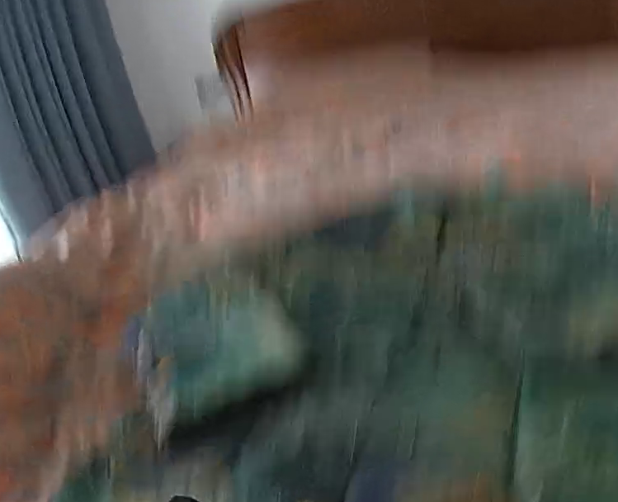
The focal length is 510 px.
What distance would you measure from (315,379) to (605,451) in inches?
9.86

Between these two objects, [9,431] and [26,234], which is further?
[26,234]

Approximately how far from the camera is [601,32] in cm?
186.2

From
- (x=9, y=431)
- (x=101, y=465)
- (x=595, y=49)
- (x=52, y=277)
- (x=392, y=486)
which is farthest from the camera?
(x=595, y=49)

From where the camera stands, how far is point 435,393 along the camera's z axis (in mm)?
369

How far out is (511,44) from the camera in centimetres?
204.6

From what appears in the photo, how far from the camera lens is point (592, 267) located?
1.522 feet

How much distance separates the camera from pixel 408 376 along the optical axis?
0.399 metres

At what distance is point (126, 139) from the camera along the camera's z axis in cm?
298.4

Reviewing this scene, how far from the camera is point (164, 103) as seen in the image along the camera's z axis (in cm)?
301.5

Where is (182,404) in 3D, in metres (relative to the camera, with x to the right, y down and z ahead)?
(-0.125, 0.139, 0.456)

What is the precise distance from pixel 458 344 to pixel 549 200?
34.6cm

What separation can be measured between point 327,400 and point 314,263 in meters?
0.274

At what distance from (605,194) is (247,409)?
1.834 feet

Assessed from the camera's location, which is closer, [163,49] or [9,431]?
[9,431]

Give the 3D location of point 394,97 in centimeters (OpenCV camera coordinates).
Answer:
(28.4, -56.2, 175.1)

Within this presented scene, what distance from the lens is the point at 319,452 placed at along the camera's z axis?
13.63 inches

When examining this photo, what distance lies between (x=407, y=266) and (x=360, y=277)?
0.185ft

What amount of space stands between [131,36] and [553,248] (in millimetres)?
3052

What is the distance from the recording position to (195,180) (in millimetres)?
1376

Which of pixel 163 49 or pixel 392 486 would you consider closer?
pixel 392 486

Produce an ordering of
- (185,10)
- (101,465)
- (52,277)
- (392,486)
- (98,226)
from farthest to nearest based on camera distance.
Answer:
(185,10) > (98,226) > (52,277) > (101,465) > (392,486)

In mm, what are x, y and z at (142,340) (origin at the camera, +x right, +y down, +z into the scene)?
(-215, 104, 612)
